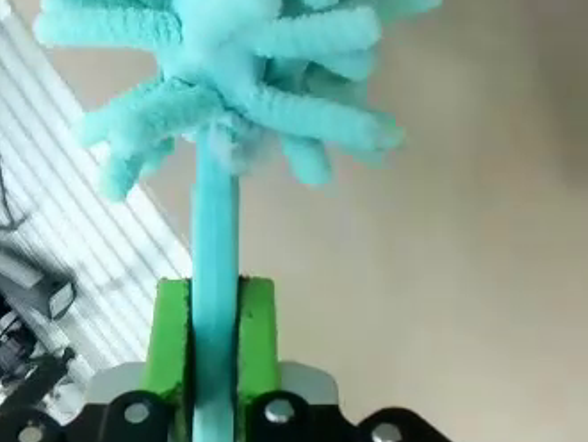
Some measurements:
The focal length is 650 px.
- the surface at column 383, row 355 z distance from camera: 12.3 inches
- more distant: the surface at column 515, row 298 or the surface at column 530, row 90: The surface at column 515, row 298
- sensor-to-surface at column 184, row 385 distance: 4.6 inches
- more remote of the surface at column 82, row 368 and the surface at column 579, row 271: The surface at column 82, row 368
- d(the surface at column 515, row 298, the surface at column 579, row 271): 1.2 inches
